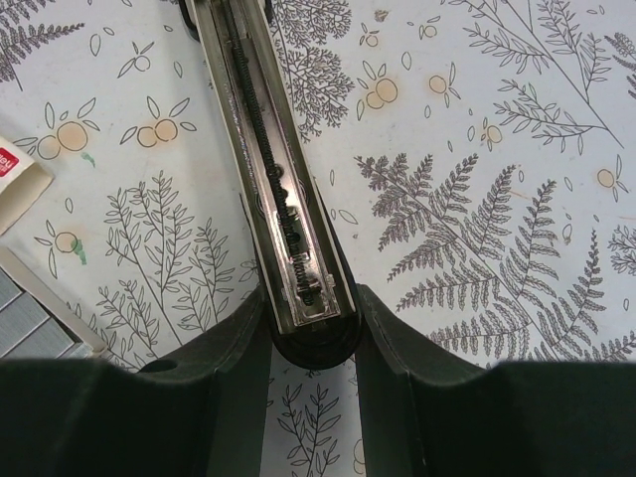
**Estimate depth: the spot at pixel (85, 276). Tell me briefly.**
Measured from the camera, the spot at pixel (85, 276) is 5.8 in away.

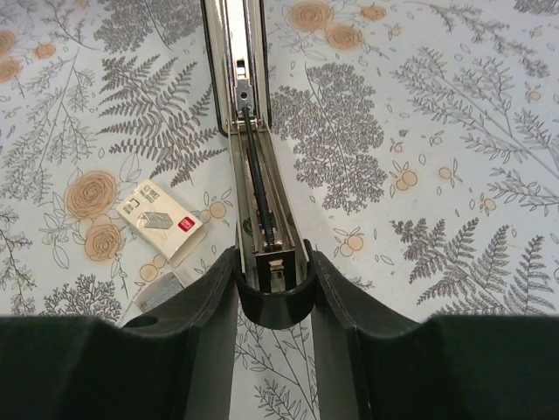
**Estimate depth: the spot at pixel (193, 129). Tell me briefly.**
Measured from the camera, the spot at pixel (193, 129) is 10.5 in away.

